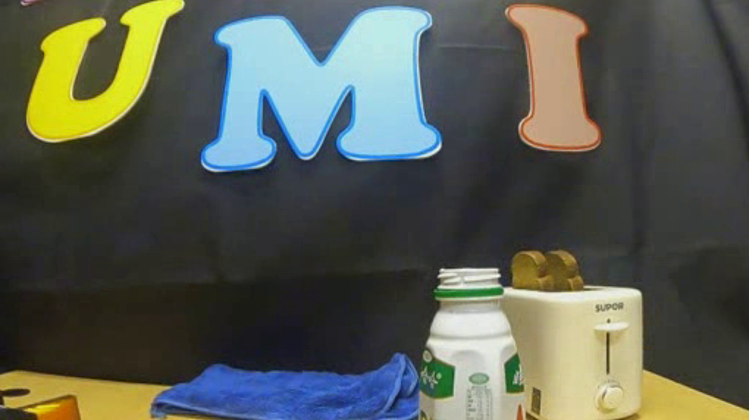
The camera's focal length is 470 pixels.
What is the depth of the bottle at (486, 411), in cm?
25.5
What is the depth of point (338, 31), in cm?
63.9
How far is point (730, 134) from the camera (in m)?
0.604
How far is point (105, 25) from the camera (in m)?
0.590
